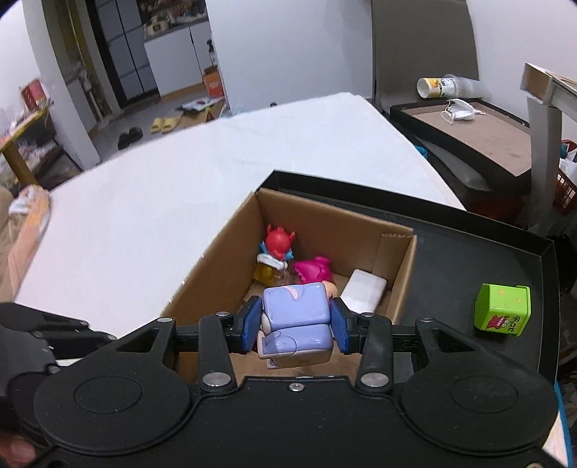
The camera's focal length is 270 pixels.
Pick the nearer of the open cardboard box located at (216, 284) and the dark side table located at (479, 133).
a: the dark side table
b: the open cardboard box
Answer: b
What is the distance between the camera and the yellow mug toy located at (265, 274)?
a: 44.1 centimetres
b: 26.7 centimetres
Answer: b
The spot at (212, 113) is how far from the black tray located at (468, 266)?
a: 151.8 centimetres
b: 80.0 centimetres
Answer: a
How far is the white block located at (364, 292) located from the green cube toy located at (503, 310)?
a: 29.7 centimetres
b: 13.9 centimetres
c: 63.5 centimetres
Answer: b
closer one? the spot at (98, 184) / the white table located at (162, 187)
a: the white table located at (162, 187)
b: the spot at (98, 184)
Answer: a
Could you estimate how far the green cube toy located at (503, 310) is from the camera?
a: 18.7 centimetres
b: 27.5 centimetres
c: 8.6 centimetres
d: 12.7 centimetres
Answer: a
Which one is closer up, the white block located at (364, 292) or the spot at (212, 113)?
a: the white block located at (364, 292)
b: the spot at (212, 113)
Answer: a
